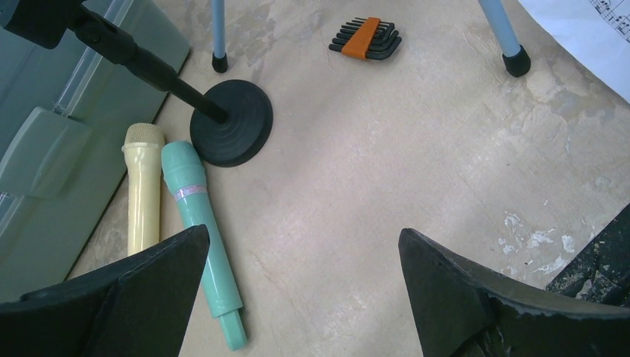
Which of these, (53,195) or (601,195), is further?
(53,195)

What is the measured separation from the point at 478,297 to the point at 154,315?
0.09 m

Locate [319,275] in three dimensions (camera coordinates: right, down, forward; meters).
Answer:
(0.000, 0.096, 0.323)

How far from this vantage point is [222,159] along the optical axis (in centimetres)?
37.4

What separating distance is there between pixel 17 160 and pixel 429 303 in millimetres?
384

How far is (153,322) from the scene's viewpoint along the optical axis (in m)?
0.10

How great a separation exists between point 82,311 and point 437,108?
32.1 cm

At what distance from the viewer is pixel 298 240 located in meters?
0.34

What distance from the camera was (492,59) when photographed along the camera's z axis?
1.030 ft

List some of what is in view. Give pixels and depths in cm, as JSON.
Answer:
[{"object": "table", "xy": [416, 171], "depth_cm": 31.5}]

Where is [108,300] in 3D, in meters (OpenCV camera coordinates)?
(-0.051, 0.029, 0.077)

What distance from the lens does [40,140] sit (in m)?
0.31

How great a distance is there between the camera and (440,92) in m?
0.32

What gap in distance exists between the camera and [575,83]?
28.6 cm

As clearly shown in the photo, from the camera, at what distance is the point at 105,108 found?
362 millimetres

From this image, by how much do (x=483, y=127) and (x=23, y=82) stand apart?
17.31 inches

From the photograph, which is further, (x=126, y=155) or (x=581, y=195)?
(x=126, y=155)

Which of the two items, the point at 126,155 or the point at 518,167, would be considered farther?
the point at 126,155
